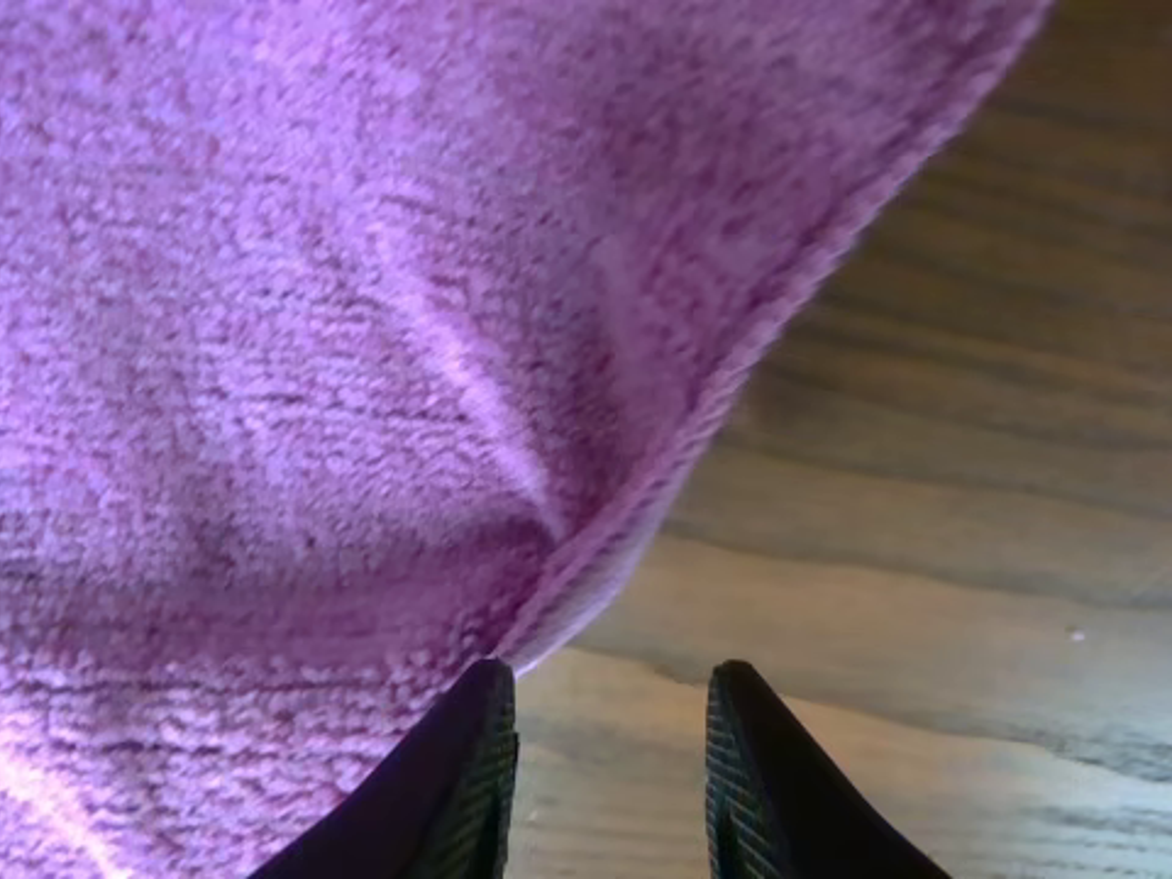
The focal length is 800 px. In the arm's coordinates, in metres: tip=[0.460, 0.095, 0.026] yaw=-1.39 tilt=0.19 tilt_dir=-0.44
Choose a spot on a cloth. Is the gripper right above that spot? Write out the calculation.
Cloth: pixel (325, 277)
Going straight down, the gripper lands at: (585, 604)
Gap right in the picture ≈ -0.036 m
Gap up in the picture ≈ 0.050 m
Picture right, in the arm's axes = (cos(yaw), sin(yaw)) = (cos(-1.39), sin(-1.39)) = (0.180, -0.984)
Picture up, in the arm's axes = (-sin(yaw), cos(yaw)) = (0.984, 0.180)
Move = gap right × picture right + gap up × picture up = -0.036 × (0.180, -0.984) + 0.050 × (0.984, 0.180) = (0.043, 0.044) m
Goal = tip + move = (0.460, 0.095) + (0.043, 0.044) = (0.503, 0.139) m
Length of the move = √(0.043² + 0.044²) = 0.062 m
Lined up (within 0.02 m)? 0.062 ≥ 0.02, so no
